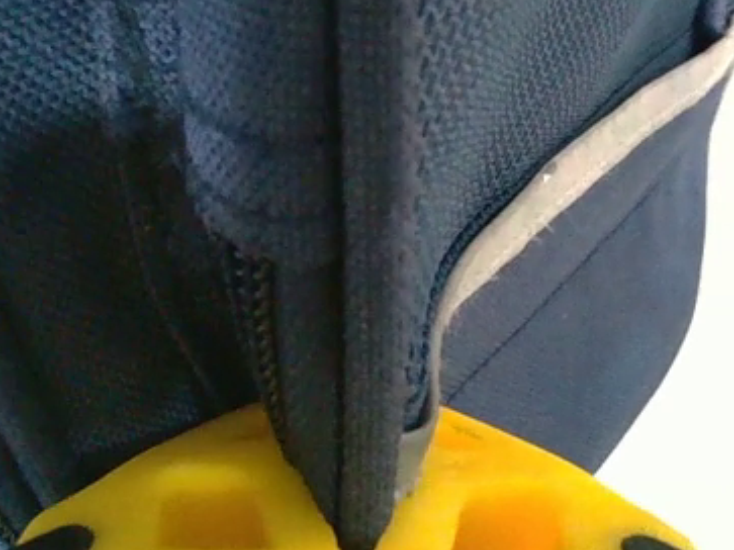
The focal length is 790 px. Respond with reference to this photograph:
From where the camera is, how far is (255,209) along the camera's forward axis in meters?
0.061

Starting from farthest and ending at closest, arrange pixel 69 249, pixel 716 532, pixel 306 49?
pixel 716 532
pixel 69 249
pixel 306 49

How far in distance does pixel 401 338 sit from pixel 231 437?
0.026m

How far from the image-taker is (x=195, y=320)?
0.081 meters

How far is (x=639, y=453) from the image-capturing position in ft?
2.036

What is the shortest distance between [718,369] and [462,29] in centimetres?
62.0

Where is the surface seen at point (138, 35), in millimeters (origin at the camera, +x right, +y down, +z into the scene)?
(-19, -20, 64)

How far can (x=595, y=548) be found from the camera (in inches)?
2.49

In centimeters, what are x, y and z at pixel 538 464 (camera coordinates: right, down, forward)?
(1.6, 1.8, 7.7)

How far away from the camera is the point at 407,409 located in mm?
69

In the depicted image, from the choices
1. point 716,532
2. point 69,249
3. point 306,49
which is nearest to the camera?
point 306,49

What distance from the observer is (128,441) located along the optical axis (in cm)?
9.0

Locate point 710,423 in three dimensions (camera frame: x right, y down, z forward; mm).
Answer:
(256, 110, 607)

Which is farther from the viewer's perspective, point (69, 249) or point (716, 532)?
point (716, 532)

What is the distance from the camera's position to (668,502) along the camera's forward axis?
1.976 feet

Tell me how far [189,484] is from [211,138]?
0.103ft

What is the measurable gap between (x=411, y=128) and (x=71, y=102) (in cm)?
3.2

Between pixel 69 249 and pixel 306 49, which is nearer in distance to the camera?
pixel 306 49

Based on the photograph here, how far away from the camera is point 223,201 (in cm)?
6.3

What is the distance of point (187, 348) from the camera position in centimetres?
8.3

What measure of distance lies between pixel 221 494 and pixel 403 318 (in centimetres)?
2.4
